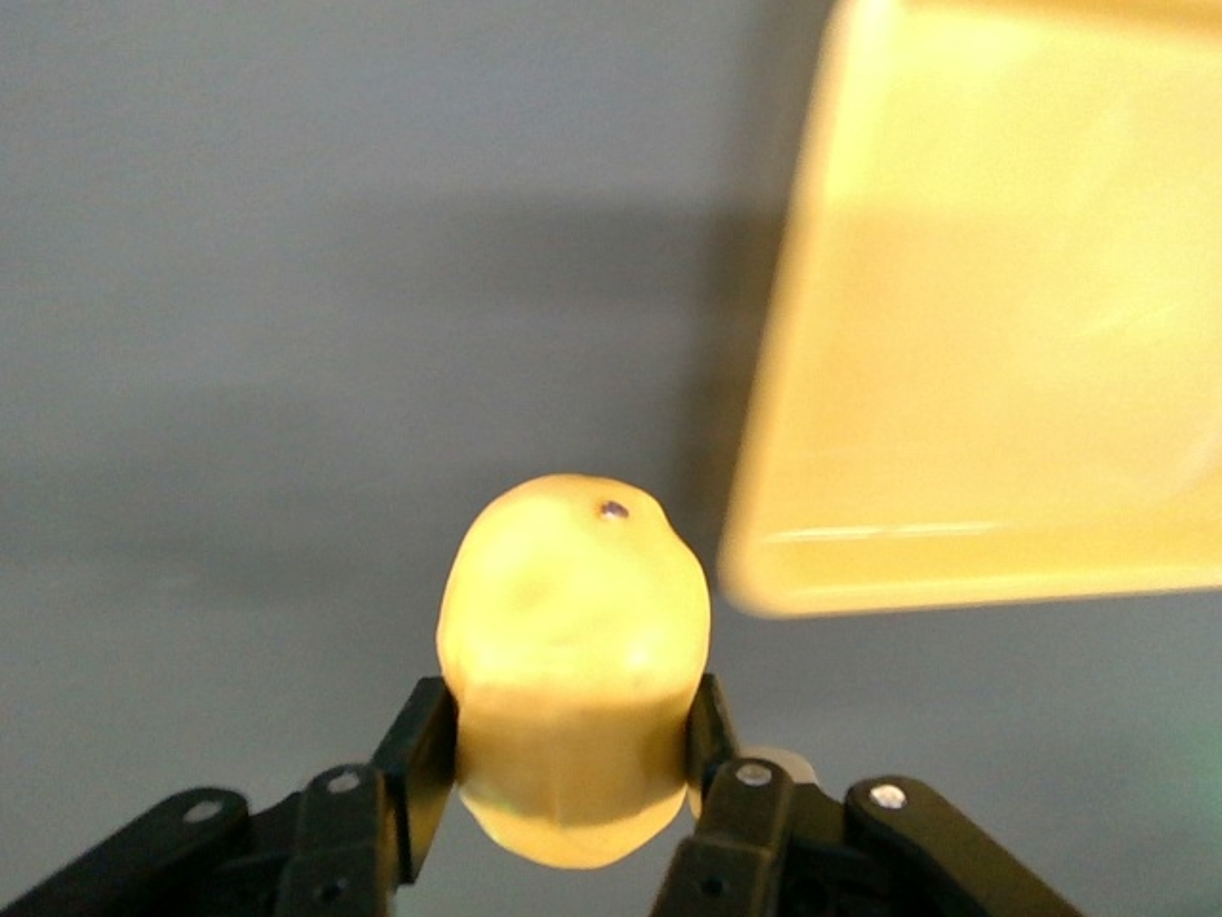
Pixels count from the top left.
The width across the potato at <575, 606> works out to 52 millimeters.
